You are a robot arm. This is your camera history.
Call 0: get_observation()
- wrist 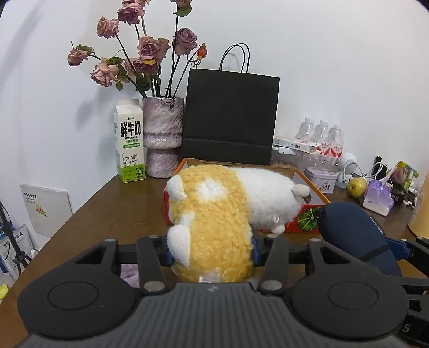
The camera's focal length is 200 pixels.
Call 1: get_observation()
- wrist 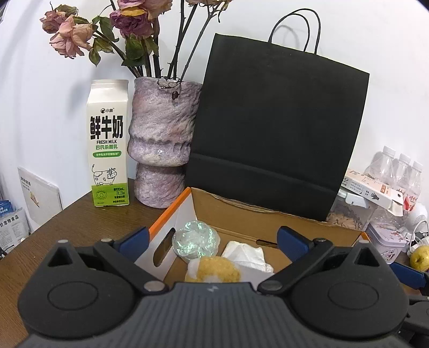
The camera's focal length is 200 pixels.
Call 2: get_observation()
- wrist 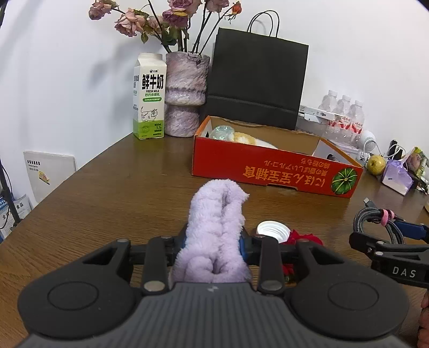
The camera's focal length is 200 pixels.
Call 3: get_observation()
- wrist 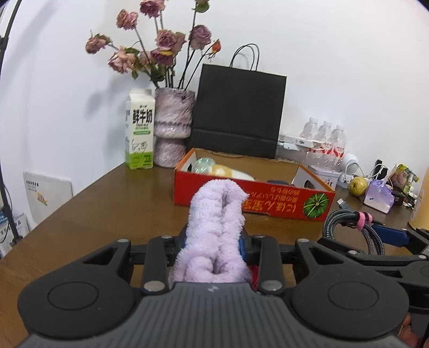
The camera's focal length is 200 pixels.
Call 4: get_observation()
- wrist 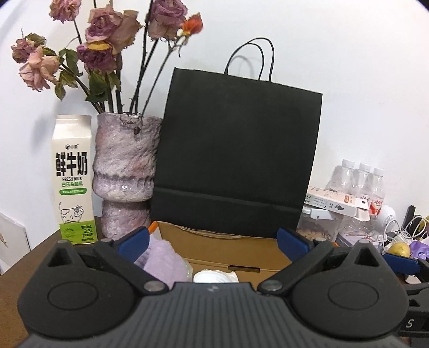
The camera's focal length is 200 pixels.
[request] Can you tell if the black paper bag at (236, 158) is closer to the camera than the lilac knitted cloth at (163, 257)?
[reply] No.
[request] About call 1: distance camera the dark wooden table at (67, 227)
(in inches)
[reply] 10.5
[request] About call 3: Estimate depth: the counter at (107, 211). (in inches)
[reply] 12.7
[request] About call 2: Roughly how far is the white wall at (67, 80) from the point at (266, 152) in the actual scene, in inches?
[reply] 31.6
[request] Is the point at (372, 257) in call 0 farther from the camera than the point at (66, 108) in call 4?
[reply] No.
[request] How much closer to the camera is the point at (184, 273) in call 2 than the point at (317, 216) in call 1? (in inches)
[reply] 8.3
